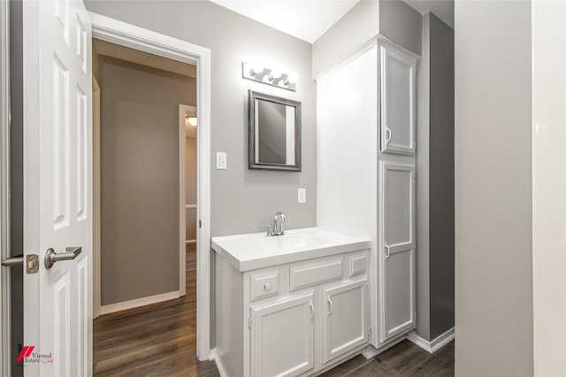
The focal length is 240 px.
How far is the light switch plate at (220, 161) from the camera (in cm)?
176.1
